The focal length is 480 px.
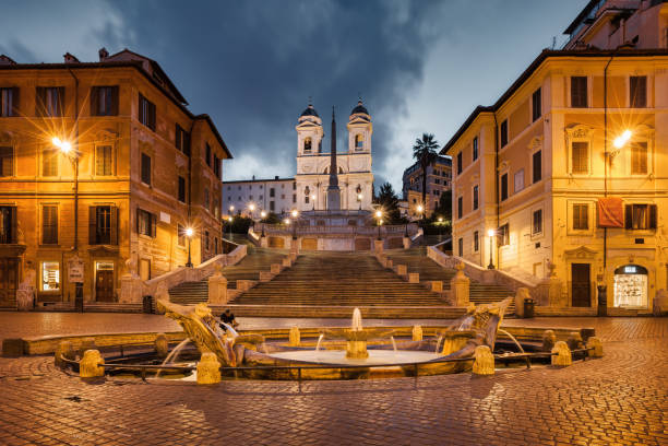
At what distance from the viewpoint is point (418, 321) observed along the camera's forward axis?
1919cm

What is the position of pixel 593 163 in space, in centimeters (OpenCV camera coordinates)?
(1454, -334, 2675)

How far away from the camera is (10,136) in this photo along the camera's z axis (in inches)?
1125

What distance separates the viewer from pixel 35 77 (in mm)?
28797

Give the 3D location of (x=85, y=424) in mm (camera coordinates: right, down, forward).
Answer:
(-2934, 2379, 5633)

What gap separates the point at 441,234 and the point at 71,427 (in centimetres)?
5571

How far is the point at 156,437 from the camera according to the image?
518cm

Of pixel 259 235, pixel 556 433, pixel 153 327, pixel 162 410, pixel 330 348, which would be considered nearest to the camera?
pixel 556 433

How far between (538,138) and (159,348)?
2421cm

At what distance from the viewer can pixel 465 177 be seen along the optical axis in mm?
39812

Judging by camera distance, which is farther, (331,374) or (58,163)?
(58,163)

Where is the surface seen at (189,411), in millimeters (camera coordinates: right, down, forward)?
(-1871, 2436, 6168)

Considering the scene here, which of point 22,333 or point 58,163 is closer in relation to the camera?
point 22,333

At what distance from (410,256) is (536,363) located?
1146 inches

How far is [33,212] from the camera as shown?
28.0m

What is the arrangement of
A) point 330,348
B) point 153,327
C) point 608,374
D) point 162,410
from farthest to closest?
point 153,327 > point 330,348 > point 608,374 > point 162,410

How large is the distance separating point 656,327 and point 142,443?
18467 mm

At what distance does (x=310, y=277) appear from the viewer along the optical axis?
2944 cm

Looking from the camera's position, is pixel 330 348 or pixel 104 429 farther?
pixel 330 348

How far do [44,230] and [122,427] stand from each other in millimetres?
26779

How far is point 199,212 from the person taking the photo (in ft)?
123

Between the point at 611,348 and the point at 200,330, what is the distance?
32.5 ft

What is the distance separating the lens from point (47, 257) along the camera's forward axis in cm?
2762
